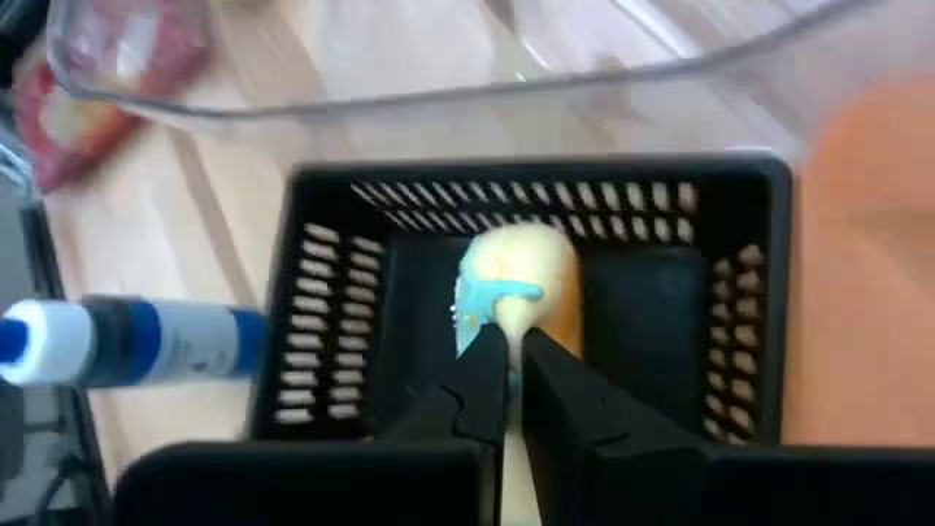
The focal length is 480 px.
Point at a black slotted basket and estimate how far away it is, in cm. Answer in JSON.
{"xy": [674, 221], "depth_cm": 14.9}
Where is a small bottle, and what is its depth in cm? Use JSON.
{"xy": [102, 342], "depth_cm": 16.3}
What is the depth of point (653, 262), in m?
0.169
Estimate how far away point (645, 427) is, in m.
0.063
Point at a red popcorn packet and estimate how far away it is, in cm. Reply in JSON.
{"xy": [138, 46], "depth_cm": 30.3}
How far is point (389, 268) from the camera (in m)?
0.207
